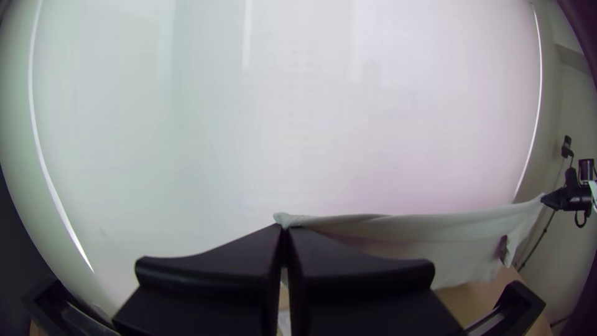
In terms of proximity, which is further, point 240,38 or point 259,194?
point 259,194

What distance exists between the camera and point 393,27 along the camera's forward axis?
286 mm

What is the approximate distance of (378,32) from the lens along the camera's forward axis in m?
0.291

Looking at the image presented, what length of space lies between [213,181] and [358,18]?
389mm

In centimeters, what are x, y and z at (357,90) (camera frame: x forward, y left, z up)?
(33.6, -12.4, 13.7)

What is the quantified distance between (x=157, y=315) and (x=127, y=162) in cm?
42.5

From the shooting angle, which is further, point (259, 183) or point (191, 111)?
point (259, 183)

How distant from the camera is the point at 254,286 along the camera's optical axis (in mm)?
38

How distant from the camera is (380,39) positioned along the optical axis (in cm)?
29.7

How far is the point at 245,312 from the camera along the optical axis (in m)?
0.036

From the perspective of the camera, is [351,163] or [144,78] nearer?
[144,78]

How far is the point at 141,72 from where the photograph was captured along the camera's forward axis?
278mm

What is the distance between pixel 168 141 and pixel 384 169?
1.368 feet

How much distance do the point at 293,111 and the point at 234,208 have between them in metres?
0.216

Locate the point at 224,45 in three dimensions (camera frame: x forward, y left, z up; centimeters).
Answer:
(28.4, 9.4, 19.4)

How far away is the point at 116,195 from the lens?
0.368 m

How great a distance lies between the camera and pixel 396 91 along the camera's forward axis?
34.1 centimetres

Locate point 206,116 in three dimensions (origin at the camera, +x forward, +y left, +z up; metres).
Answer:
(0.328, 0.129, 0.090)

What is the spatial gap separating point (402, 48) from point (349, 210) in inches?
13.69

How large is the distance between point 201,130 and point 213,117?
0.101ft

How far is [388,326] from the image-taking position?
0.030 meters

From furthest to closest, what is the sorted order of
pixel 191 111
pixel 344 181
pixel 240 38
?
pixel 344 181, pixel 191 111, pixel 240 38

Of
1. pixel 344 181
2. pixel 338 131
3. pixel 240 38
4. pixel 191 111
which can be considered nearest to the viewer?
pixel 240 38
